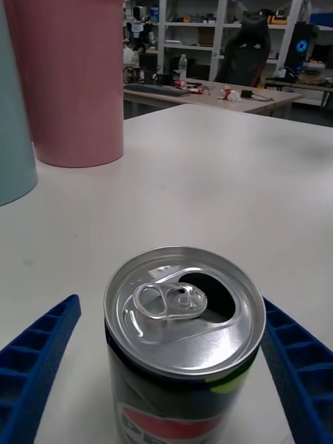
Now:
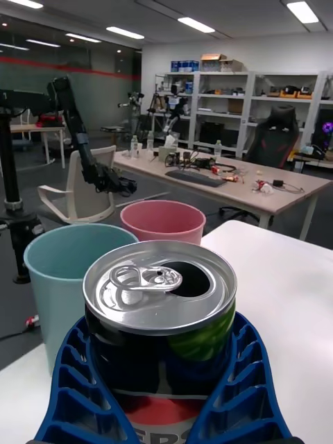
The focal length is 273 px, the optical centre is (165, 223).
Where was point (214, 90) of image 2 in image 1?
[183, 18]
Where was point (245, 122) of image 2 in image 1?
[216, 55]
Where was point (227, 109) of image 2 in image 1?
[198, 41]
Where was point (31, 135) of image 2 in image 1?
out of view
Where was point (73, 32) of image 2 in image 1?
out of view
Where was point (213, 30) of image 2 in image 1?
out of view
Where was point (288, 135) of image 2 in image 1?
[260, 52]
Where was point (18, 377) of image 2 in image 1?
out of view
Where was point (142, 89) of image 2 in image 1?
hidden
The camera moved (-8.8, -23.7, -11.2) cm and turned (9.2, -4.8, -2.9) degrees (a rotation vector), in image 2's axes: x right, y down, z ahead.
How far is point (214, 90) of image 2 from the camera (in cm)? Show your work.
Match in image 1: (183, 18)
Lens distortion: too large to triangulate
Depth ≈ 696.3 cm
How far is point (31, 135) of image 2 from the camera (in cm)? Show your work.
Match in image 1: out of view, so can't triangulate
Depth ≈ 618.1 cm
